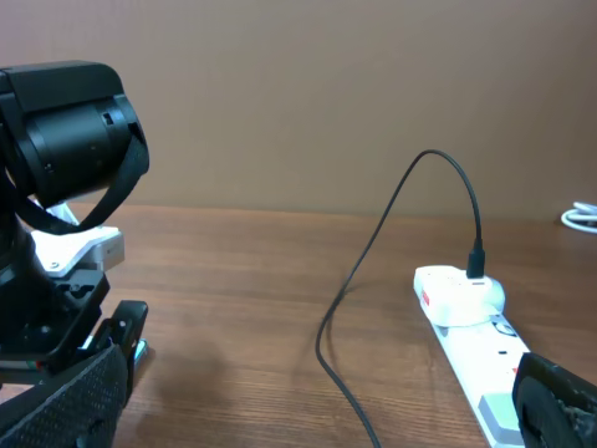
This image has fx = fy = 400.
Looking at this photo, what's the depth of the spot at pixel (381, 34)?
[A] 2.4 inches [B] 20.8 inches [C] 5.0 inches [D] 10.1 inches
B
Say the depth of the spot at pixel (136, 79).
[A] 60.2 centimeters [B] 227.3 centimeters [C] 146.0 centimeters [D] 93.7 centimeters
A
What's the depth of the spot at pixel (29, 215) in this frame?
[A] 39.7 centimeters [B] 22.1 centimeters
B
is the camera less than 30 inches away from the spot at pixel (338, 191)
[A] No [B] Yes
B
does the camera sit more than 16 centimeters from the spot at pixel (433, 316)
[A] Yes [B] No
A
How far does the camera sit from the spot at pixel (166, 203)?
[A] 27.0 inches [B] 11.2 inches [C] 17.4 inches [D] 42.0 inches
A
